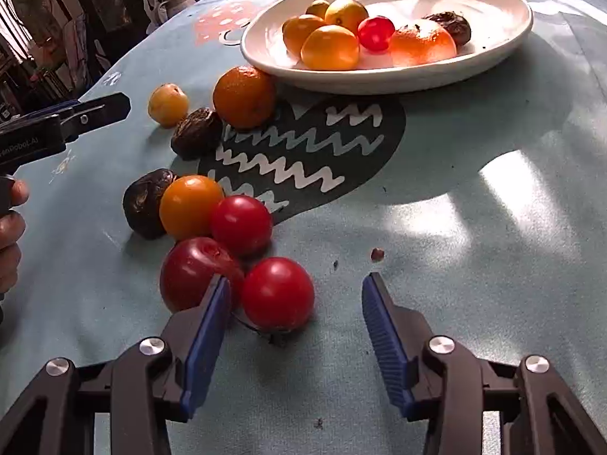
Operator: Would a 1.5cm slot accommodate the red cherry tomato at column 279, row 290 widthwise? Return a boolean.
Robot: false
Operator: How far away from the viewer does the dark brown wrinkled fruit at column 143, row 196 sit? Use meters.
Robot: roughly 0.195m
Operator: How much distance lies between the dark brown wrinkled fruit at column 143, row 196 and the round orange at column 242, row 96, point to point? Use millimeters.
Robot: roughly 94mm
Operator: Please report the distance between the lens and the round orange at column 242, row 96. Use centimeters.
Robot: roughly 21.9cm
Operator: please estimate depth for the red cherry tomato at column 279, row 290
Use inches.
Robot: roughly 4.9in
